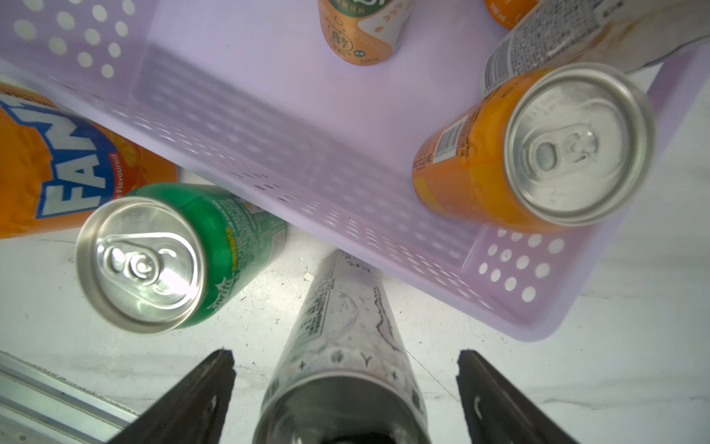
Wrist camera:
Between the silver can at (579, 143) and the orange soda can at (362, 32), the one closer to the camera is the silver can.
